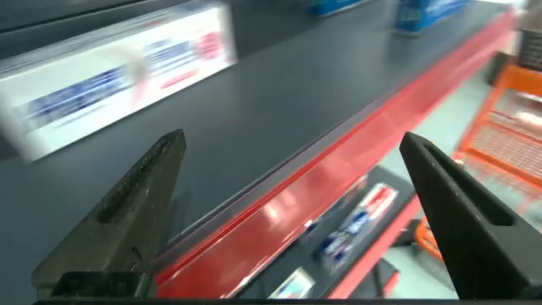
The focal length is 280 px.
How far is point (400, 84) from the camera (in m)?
0.254
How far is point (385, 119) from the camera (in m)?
0.241
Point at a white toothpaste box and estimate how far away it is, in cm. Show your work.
Pixel: (80, 83)
Edge pixels: (102, 29), (130, 113)
Size in the image = √((130 - 102)² + (113 - 29)²) = 89 px
True size ≈ 6.8 cm
Distance = focal length · true size / size in the image = 280 · 6.8 / 89 = 21.4 cm
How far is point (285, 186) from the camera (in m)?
0.185
